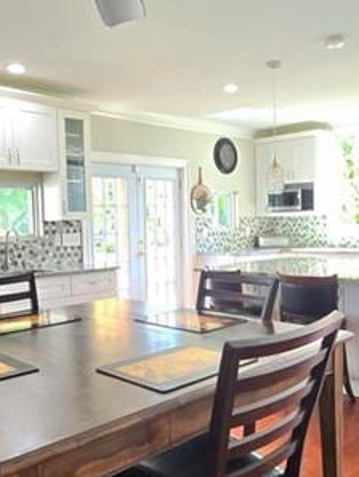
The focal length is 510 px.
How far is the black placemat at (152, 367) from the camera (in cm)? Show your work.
Endpoints: (108, 377), (221, 348)
Physical size ≈ 34.1 cm
Apparent size = √((221 − 108)² + (377 − 348)²) = 117 px
Distance = focal length × physical size ÷ apparent size = 510 × 34.1 ÷ 117 = 148.6 cm
